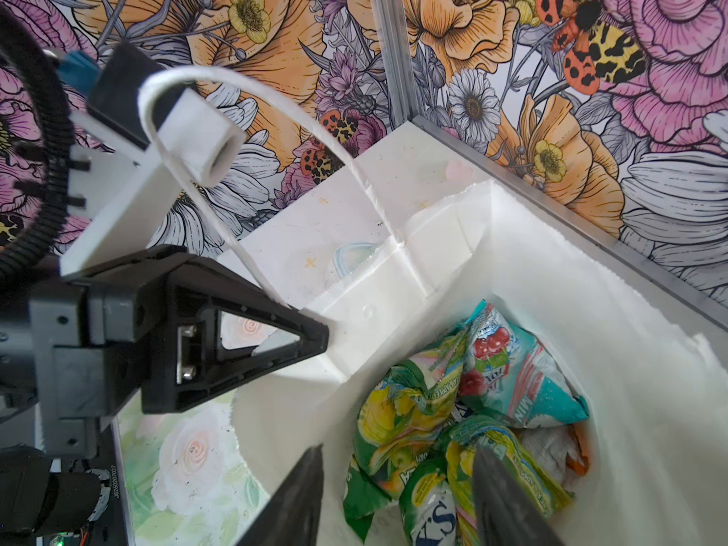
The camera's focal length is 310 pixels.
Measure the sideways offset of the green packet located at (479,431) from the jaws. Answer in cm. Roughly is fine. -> That's 6cm right.
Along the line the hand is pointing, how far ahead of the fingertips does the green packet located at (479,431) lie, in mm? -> It's 94mm.
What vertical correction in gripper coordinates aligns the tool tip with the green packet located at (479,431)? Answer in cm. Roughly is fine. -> Shift 10cm down.
